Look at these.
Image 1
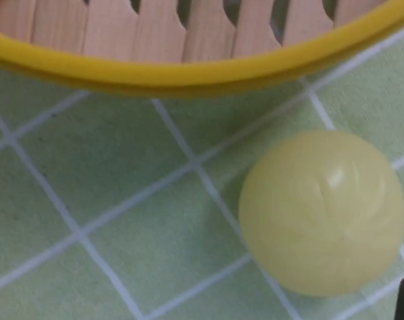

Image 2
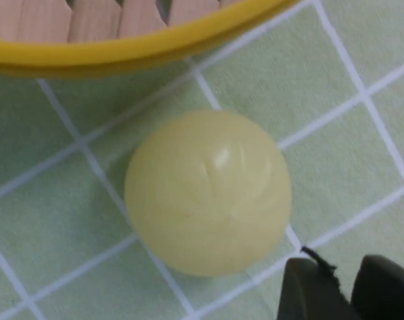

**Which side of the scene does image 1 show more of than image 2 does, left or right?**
left

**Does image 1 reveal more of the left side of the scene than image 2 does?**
yes

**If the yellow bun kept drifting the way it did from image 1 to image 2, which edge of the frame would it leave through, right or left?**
left

